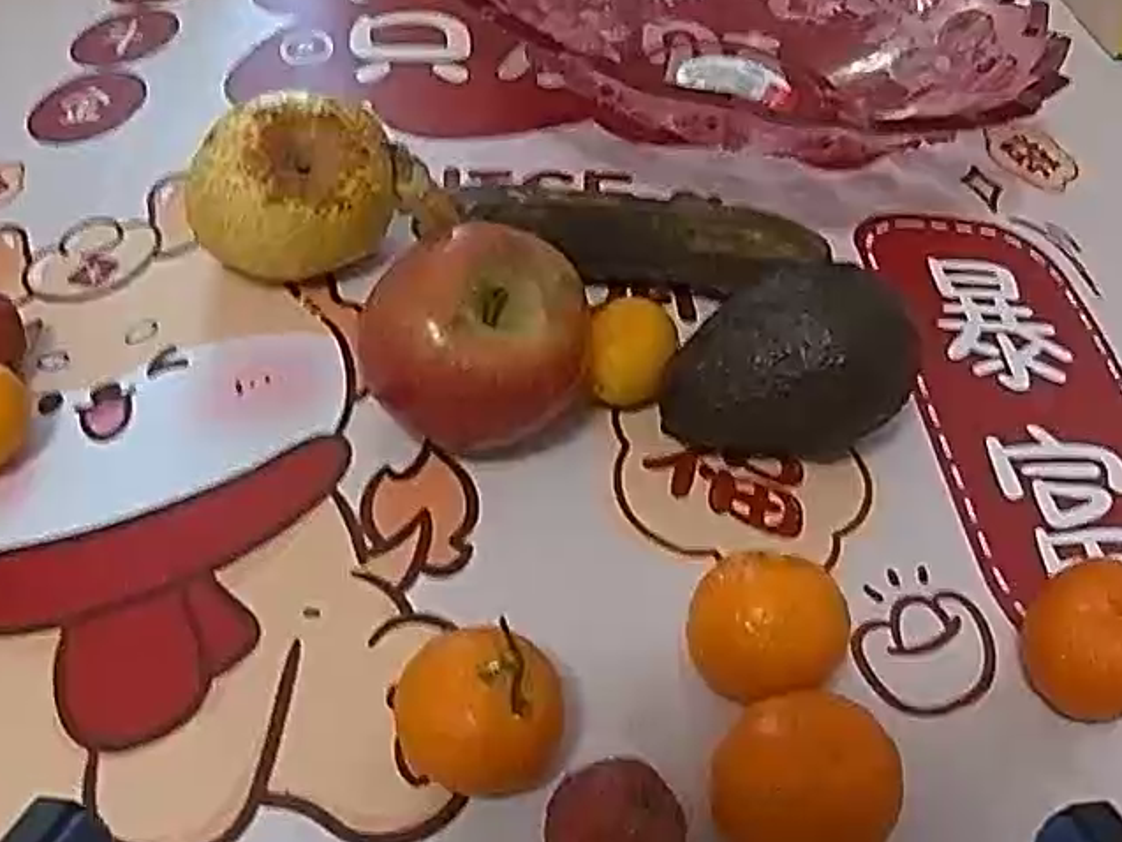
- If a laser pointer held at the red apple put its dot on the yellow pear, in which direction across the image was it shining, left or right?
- left
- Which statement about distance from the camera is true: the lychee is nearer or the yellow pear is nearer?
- the lychee is nearer
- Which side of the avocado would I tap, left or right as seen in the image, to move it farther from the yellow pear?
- left
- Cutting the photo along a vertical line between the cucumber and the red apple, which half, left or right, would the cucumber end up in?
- right
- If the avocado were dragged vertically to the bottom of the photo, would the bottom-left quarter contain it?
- no
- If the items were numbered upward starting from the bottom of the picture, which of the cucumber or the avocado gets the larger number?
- the cucumber
